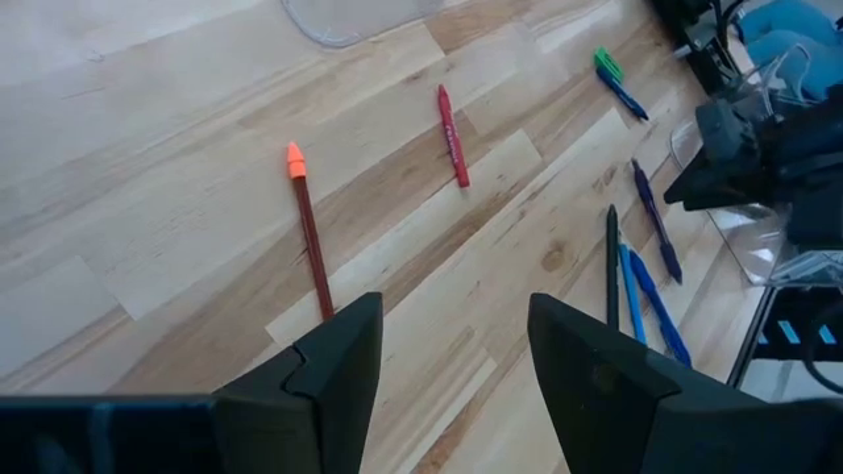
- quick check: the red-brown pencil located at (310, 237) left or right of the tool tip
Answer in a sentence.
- Measured against the claw, the red-brown pencil located at (310, 237) lies left.
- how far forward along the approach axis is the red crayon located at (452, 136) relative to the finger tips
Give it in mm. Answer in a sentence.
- The forward distance from the fingertips along the approach axis to the red crayon located at (452, 136) is 257 millimeters.
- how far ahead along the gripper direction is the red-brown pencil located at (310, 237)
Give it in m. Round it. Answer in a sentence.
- Only counting the approach direction, the red-brown pencil located at (310, 237) is forward of the fingertip plane by 0.16 meters.
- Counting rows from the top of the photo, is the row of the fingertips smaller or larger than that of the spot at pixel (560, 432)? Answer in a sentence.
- The row number is smaller for the fingertips.
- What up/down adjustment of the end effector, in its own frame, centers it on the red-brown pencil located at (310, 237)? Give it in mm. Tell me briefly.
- Move 36 millimeters down.
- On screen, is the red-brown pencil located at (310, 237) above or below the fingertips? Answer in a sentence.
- In the shot, the red-brown pencil located at (310, 237) is above the fingertips.
